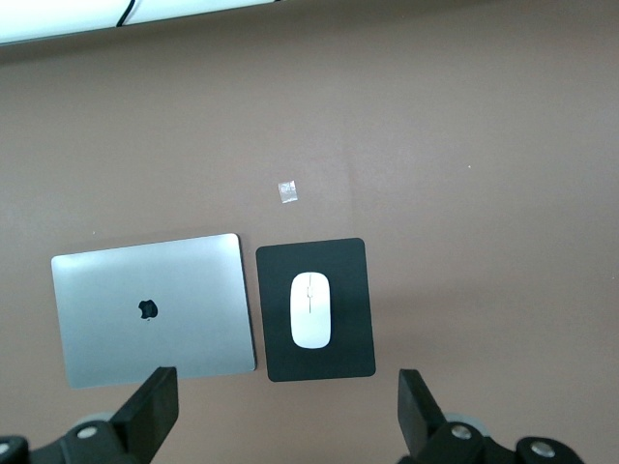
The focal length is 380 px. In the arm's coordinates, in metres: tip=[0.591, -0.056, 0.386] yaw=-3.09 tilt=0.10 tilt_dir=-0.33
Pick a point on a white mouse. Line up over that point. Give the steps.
White mouse: pixel (311, 309)
Spot straight below the gripper: (331, 265)
Gap right in the picture ≈ -0.028 m
Gap up in the picture ≈ -0.061 m
Picture right, in the arm's axes = (cos(yaw), sin(yaw)) = (cos(-3.09), sin(-3.09)) = (-0.999, -0.052)
Picture up, in the arm's axes = (-sin(yaw), cos(yaw)) = (0.052, -0.999)
Move = gap right × picture right + gap up × picture up = -0.028 × (-0.999, -0.052) + (-0.061) × (0.052, -0.999) = (0.025, 0.062) m
Goal = tip + move = (0.591, -0.056) + (0.025, 0.062) = (0.616, 0.006) m
Length of the move = √(0.025² + 0.062²) = 0.067 m
Lined up already (within 0.02 m)? 0.067 ≥ 0.02, so no
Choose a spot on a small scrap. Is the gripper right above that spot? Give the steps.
Small scrap: pixel (287, 192)
Spot straight below the gripper: (331, 265)
Gap right in the picture ≈ -0.062 m
Gap up in the picture ≈ 0.108 m
Picture right, in the arm's axes = (cos(yaw), sin(yaw)) = (cos(-3.09), sin(-3.09)) = (-0.999, -0.052)
Picture up, in the arm's axes = (-sin(yaw), cos(yaw)) = (0.052, -0.999)
Move = gap right × picture right + gap up × picture up = -0.062 × (-0.999, -0.052) + 0.108 × (0.052, -0.999) = (0.068, -0.105) m
Goal = tip + move = (0.591, -0.056) + (0.068, -0.105) = (0.659, -0.161) m
Length of the move = √(0.068² + (-0.105)²) = 0.125 m
Lined up (within 0.02 m)? 0.125 ≥ 0.02, so no
